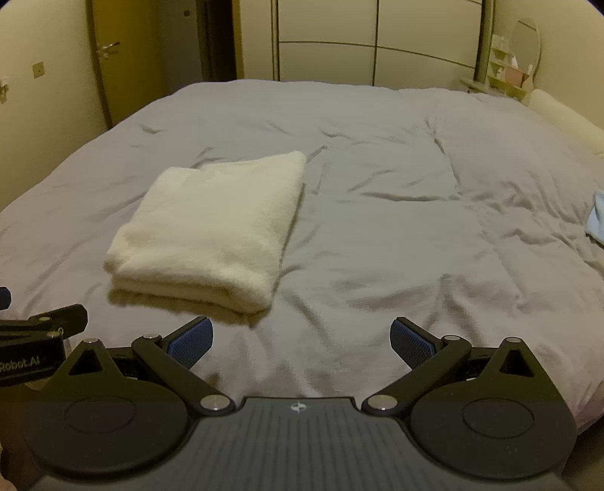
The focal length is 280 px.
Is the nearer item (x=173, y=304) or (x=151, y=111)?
(x=173, y=304)

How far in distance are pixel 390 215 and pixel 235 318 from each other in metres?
0.300

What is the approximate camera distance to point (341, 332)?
0.293 meters

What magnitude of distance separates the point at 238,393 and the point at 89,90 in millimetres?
2270

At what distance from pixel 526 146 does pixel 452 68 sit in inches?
74.57

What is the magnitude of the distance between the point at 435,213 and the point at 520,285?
0.205 meters

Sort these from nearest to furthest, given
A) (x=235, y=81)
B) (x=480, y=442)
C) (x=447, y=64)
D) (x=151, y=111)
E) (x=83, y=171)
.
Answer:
(x=480, y=442) → (x=83, y=171) → (x=151, y=111) → (x=235, y=81) → (x=447, y=64)

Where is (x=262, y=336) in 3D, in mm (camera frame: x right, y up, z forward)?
(-43, -82, 291)

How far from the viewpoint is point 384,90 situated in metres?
1.188

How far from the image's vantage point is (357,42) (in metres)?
1.796

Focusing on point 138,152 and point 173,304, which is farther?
point 138,152

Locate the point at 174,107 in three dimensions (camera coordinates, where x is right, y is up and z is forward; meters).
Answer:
(-0.521, 0.618, 0.938)

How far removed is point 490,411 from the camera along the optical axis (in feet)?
0.153

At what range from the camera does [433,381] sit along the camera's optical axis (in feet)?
0.214

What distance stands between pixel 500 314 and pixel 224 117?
2.951 feet

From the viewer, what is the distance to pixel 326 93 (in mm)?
1063

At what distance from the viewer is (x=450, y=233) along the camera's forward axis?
1.401 feet

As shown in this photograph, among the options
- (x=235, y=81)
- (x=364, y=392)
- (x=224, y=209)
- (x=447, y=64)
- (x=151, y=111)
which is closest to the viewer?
(x=364, y=392)

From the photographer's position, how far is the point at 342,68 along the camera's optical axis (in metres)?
1.991

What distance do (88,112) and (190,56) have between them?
2.153 m

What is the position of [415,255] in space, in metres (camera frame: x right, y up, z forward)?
(0.155, 0.006, 0.368)

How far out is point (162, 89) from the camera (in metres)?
2.122

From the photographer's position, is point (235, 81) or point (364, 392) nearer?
point (364, 392)
